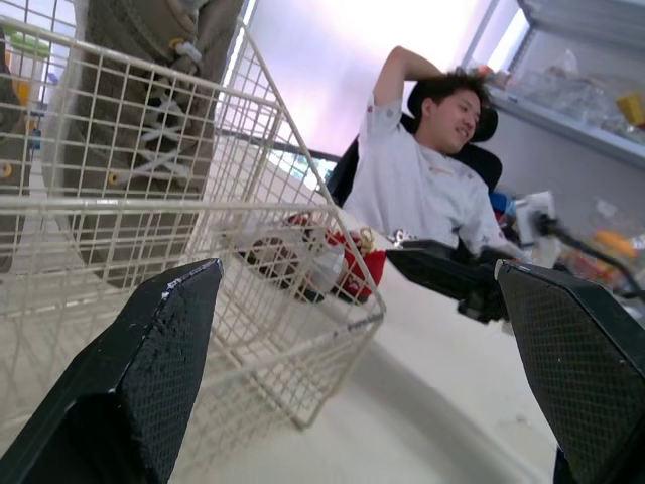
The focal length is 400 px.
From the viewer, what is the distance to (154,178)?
26.3 centimetres

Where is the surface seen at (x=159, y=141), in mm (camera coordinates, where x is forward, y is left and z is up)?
(251, 103, 61)

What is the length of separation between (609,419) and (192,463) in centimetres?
22.0

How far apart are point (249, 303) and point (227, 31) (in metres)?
0.237

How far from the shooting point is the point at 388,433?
1.010 ft

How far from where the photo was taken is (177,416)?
7.3 cm

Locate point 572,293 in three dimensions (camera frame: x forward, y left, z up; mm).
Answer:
(72, -46, -10)

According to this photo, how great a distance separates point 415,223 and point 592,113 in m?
0.774

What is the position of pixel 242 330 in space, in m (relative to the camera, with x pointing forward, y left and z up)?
(0.340, 0.069, -0.078)

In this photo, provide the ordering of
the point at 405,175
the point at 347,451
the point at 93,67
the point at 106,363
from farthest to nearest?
the point at 405,175, the point at 347,451, the point at 93,67, the point at 106,363

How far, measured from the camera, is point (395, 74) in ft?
3.992

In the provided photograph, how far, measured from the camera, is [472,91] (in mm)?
1155

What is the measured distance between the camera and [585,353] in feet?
0.223

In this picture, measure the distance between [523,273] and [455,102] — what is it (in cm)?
118.3

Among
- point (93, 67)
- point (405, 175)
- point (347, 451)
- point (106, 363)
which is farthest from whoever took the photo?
point (405, 175)

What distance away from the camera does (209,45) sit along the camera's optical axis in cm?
22.3

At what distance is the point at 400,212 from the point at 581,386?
0.969m

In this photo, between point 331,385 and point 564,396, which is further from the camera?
point 331,385

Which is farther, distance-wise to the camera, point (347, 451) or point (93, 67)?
point (347, 451)

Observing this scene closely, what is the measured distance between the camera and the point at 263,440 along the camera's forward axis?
0.254 m

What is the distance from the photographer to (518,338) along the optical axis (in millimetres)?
93

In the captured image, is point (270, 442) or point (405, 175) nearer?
point (270, 442)

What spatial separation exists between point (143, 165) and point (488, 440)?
36.1 cm
